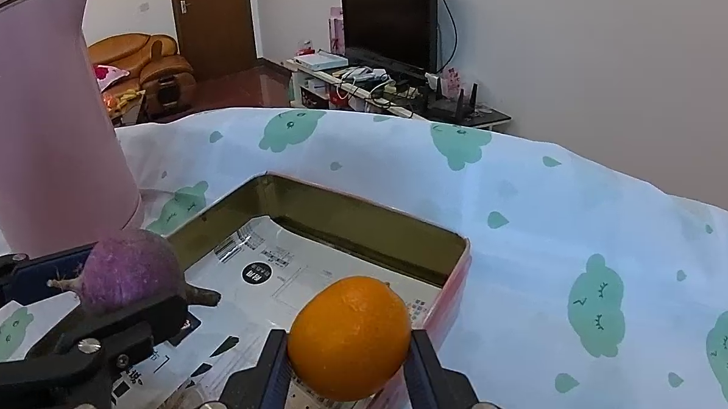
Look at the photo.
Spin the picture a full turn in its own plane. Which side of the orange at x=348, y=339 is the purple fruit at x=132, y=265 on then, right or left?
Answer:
Left.
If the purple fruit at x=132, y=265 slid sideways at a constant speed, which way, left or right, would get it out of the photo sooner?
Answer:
Left.
